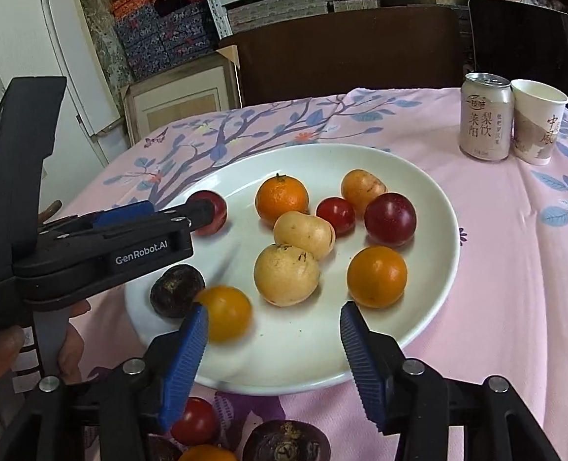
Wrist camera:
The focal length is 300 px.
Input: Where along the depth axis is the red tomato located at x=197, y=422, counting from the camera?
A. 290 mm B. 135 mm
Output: B. 135 mm
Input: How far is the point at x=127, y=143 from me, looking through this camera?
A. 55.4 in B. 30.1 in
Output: A. 55.4 in
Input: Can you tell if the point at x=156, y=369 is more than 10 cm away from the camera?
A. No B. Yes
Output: A. No
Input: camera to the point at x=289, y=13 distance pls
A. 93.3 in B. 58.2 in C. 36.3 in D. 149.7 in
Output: C. 36.3 in
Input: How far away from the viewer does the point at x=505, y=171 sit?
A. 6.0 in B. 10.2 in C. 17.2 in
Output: B. 10.2 in
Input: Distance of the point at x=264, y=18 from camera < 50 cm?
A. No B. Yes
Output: A. No
